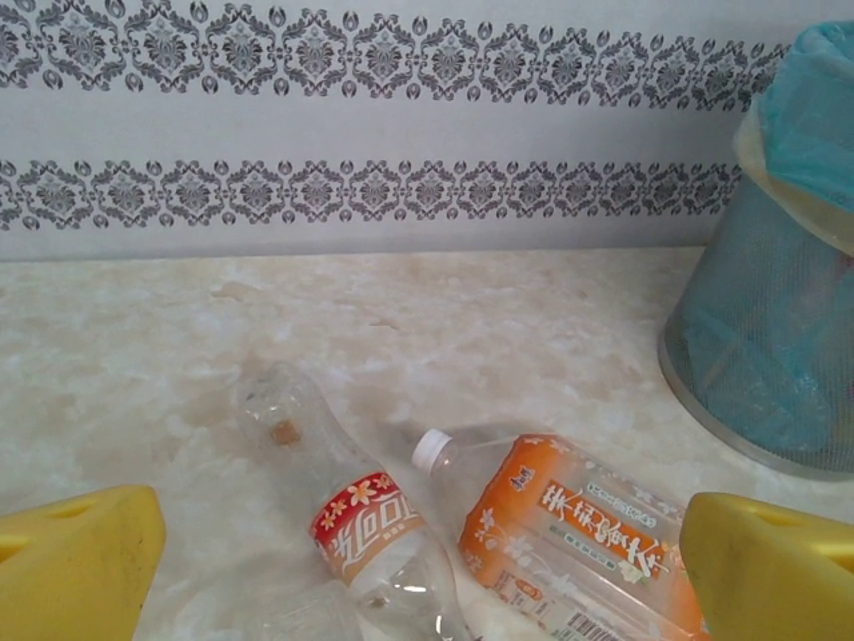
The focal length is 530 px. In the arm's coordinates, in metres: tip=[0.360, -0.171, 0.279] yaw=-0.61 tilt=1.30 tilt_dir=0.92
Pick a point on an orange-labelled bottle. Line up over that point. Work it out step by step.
Orange-labelled bottle: at (587, 528)
Where the gripper would land: below the image
Offset right in the image ~ 0.124 m
Offset up in the image ~ 0.099 m
Image right, in the arm's axes = (cos(yaw), sin(yaw)) = (cos(-0.61), sin(-0.61)) = (0.820, -0.573)
Image up, in the arm's axes = (-sin(yaw), cos(yaw)) = (0.573, 0.820)
Move = offset right * image right + offset up * image up = 0.124 * (0.820, -0.573) + 0.099 * (0.573, 0.820) = (0.158, 0.010) m
New position = tip + move = (0.360, -0.171) + (0.158, 0.010) = (0.518, -0.161) m
Length of the move = sqrt(0.158**2 + 0.010**2) = 0.158 m
Lined up to begin with (within 0.02 m)? 0.158 >= 0.02, so no
